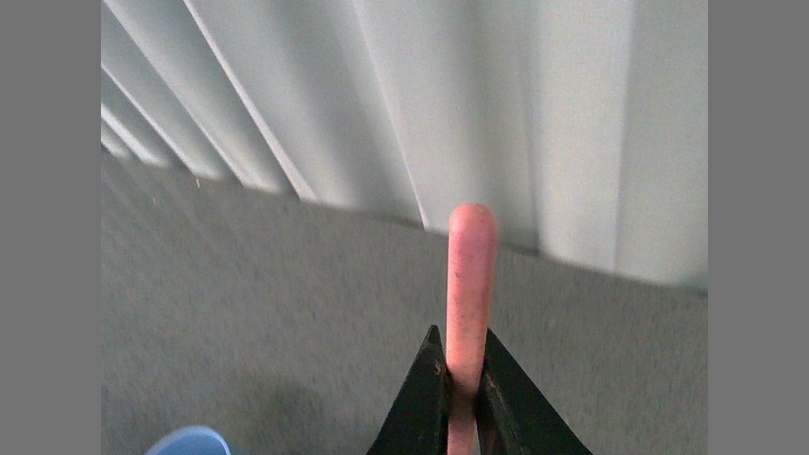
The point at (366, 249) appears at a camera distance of 0.544 m.
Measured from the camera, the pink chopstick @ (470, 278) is 0.073 m away.
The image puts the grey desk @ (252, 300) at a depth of 0.537 m.
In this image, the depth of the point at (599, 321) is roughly 0.403 m.
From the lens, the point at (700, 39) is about 0.248 m away.
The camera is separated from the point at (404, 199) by 0.575 m.
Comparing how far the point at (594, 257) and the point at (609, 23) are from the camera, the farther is the point at (594, 257).
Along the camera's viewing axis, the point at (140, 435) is 0.450 m out.
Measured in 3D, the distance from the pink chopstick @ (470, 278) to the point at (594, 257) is 0.399 m.
